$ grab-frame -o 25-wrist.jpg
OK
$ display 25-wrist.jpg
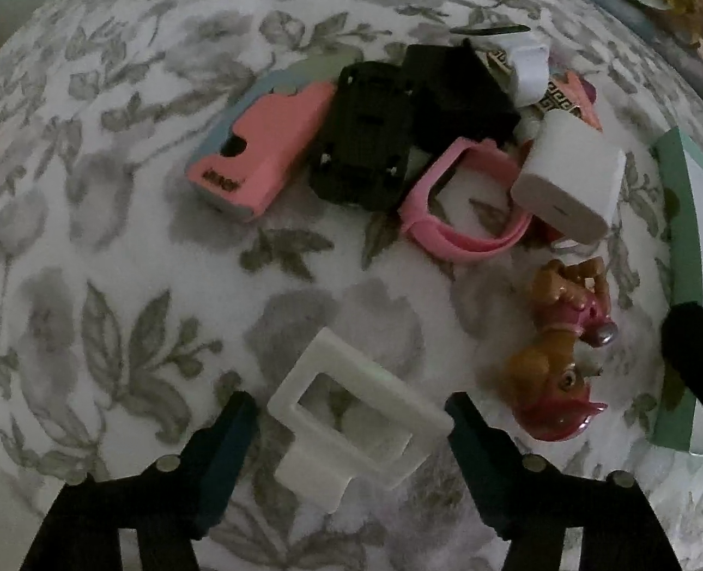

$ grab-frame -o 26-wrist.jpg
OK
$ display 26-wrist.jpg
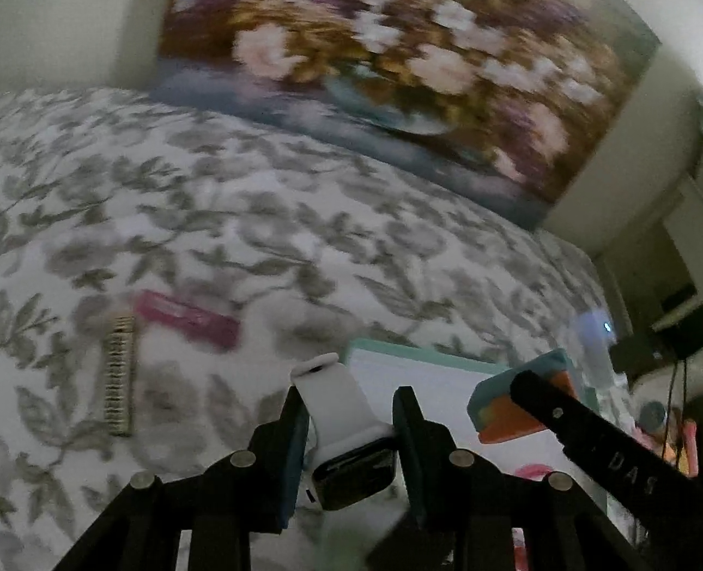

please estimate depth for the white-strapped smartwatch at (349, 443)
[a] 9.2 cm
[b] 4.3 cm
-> a
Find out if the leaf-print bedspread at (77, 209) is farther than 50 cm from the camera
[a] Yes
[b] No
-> b
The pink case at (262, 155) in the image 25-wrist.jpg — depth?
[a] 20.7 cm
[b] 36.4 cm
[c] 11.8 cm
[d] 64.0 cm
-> c
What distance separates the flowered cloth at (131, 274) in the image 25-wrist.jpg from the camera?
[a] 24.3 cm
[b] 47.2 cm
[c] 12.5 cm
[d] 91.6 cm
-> c
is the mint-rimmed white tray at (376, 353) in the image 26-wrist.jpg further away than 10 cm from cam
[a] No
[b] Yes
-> b
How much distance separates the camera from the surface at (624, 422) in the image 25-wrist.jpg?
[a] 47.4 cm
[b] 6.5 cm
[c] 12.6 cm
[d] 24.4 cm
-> c
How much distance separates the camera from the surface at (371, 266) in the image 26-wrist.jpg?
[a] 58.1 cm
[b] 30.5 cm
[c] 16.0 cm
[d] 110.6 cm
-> b
